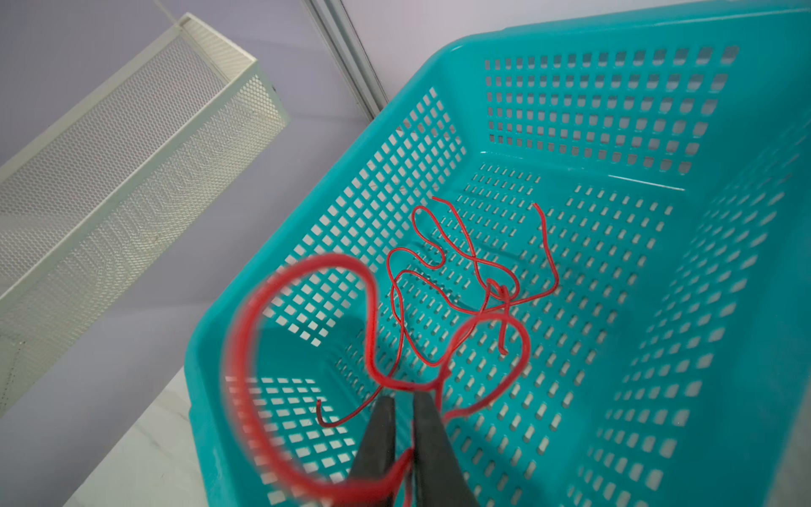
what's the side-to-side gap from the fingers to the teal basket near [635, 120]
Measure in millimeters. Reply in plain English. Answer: Centering the tool tip on the teal basket near [635, 120] calls for a sideways translation of 174 millimeters to the right.
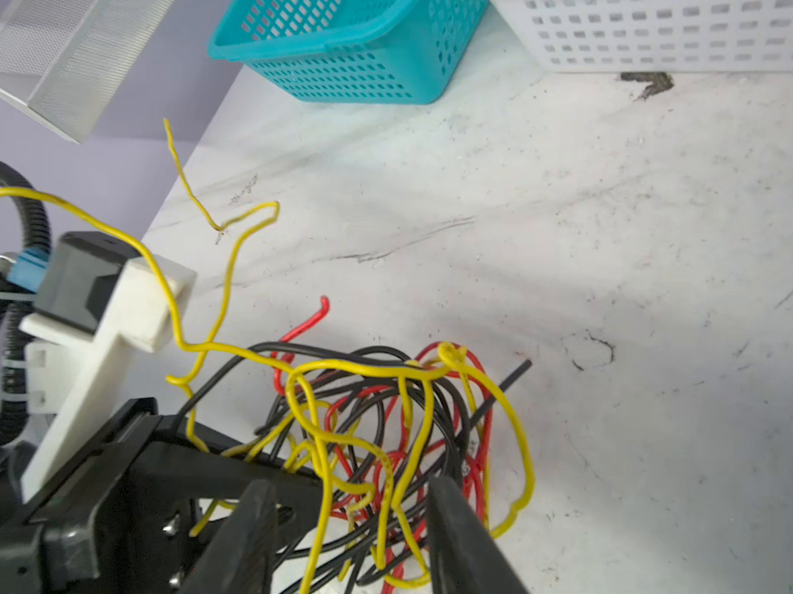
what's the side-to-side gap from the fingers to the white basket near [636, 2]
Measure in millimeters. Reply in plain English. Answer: Centering the tool tip on the white basket near [636, 2] calls for a sideways translation of 142 millimeters to the right.
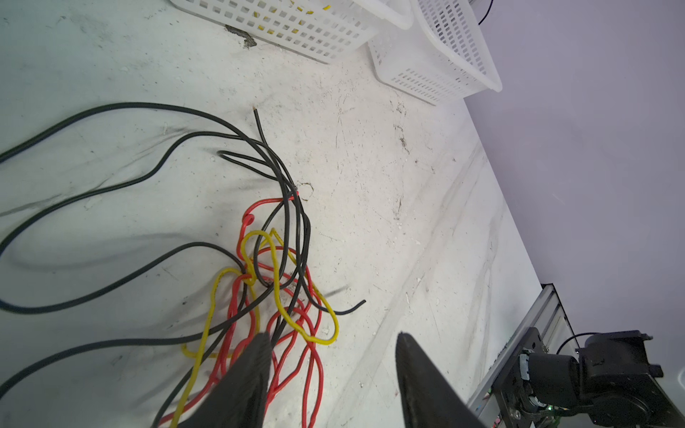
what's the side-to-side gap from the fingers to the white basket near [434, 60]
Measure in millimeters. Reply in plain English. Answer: Centering the tool tip on the white basket near [434, 60] calls for a sideways translation of 139 millimeters to the right.
